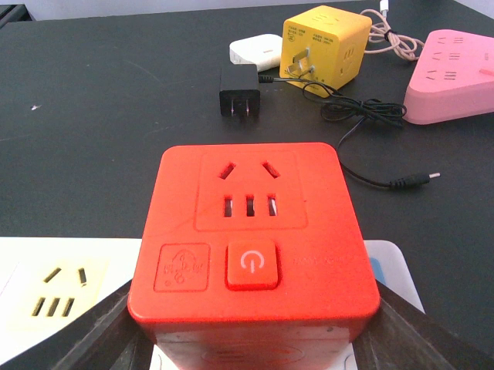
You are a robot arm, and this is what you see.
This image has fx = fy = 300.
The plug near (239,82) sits 0.261 m from the camera.
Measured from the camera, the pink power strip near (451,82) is 0.241 m away.
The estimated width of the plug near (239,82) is 0.032 m.
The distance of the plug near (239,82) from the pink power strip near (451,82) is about 0.173 m.
